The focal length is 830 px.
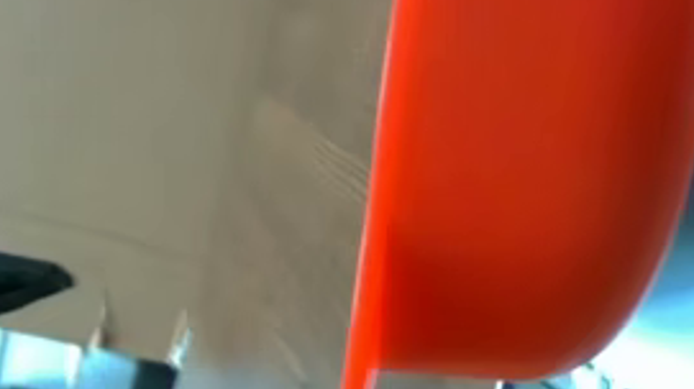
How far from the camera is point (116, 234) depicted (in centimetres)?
102.2

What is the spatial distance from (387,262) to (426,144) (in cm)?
1.4

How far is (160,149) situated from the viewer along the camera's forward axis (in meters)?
1.010

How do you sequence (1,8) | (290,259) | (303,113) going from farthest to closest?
(1,8) → (303,113) → (290,259)

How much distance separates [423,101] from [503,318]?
0.027 meters

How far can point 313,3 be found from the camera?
0.891 m

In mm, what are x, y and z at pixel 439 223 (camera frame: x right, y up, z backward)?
(10, -3, -93)

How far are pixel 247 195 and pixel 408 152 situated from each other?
873 mm

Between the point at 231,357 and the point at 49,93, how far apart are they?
0.370 meters

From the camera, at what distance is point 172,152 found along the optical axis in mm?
1016

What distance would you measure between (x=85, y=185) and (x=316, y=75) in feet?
1.147

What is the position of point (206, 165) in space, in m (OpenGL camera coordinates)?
(-0.173, 0.034, -1.033)

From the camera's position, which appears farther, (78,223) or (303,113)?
(78,223)

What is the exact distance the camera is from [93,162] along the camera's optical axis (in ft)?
3.248

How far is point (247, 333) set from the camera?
811 millimetres

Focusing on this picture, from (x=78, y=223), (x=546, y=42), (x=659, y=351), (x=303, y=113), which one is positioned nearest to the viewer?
(x=546, y=42)

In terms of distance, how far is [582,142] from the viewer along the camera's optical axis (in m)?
0.094

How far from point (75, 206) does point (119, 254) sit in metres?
0.081

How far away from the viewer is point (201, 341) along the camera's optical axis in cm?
99.3

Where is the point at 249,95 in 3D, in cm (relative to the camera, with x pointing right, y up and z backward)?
(-11.7, 11.6, -102.2)

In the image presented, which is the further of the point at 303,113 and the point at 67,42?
the point at 67,42

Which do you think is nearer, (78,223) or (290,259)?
(290,259)

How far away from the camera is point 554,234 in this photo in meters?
0.094
